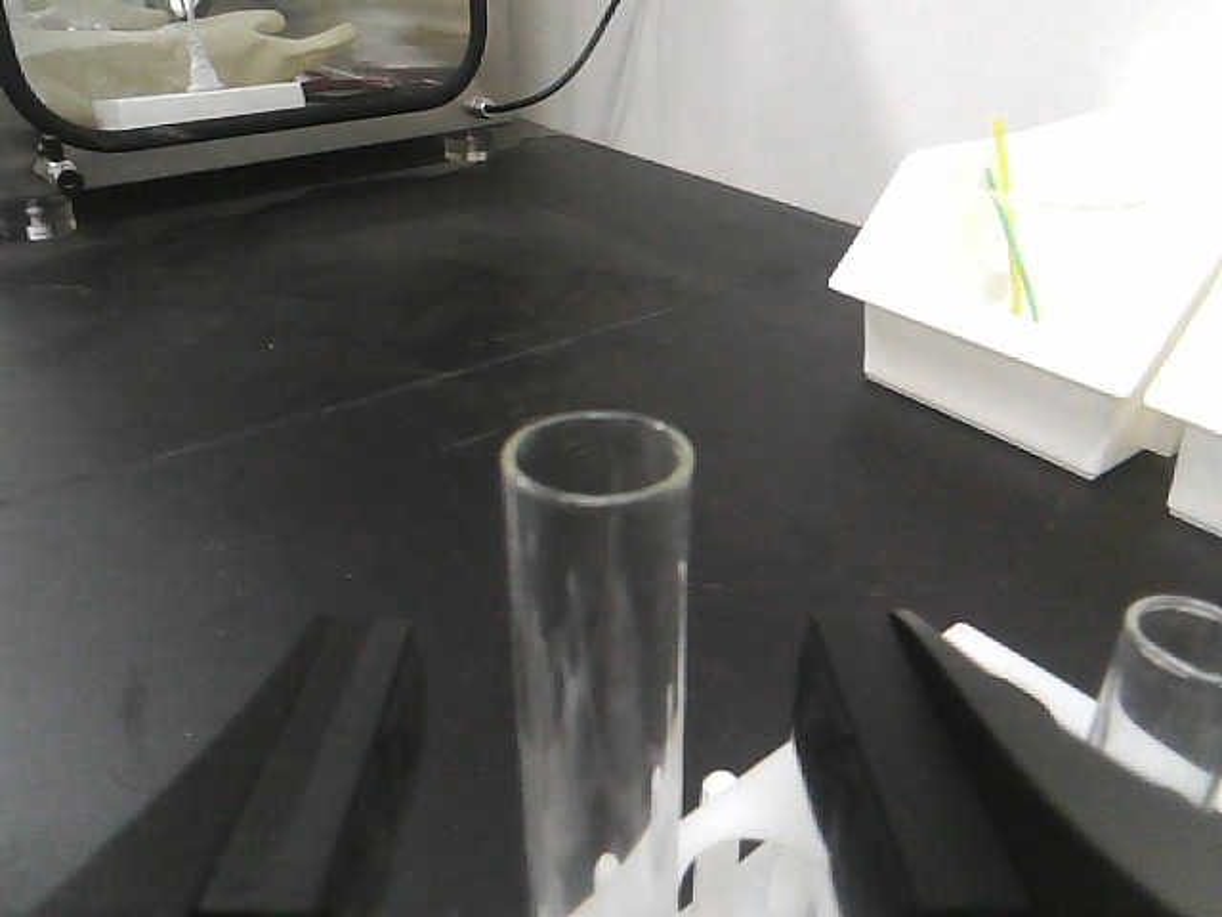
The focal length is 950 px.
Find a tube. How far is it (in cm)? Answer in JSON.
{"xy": [594, 554], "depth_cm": 10.8}
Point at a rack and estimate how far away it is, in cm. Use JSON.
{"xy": [766, 812], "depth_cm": 15.7}
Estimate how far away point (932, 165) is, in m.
0.469
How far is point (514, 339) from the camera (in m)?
0.596
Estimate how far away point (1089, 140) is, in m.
0.556
